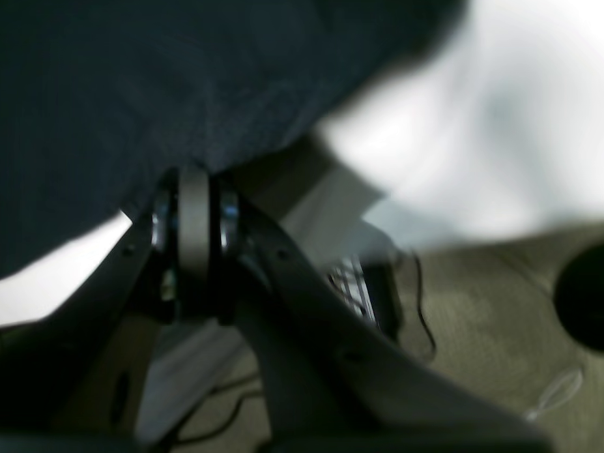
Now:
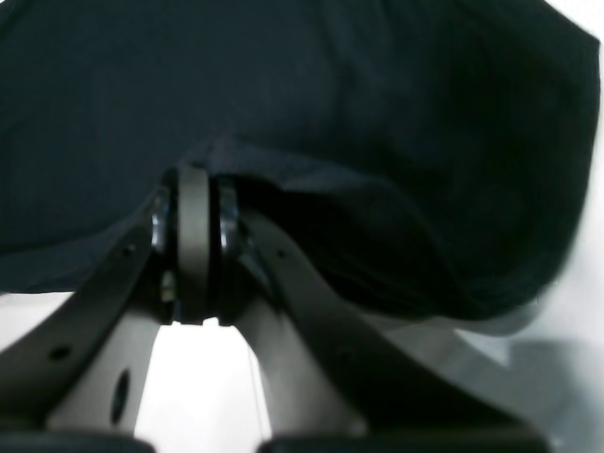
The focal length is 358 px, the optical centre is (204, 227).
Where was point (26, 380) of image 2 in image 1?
on the gripper
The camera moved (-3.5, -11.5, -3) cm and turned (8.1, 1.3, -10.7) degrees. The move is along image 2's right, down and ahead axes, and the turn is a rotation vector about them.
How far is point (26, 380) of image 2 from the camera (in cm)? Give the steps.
Match in image 1: it moves with the camera, so can't triangulate
Estimated depth: about 5.2 cm
